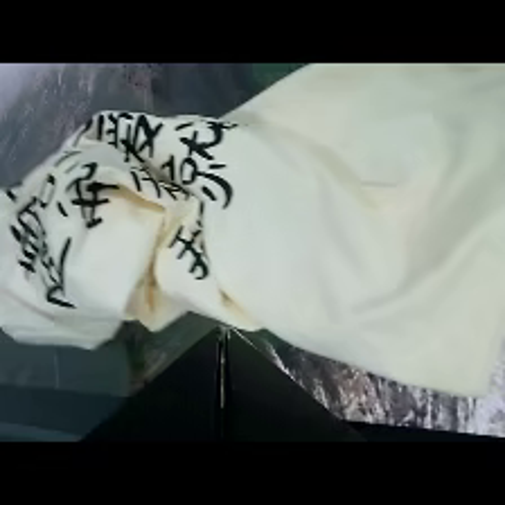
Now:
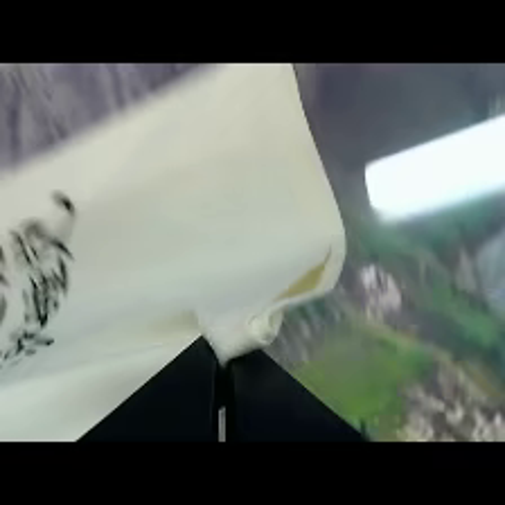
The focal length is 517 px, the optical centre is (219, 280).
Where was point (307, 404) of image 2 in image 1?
on the gripper
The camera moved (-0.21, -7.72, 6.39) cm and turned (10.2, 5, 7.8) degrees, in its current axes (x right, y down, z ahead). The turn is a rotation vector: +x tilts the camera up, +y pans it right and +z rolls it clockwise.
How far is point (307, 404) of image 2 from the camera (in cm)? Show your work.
Same point in image 1: it moves with the camera, so can't triangulate
Estimated depth ≈ 15.7 cm
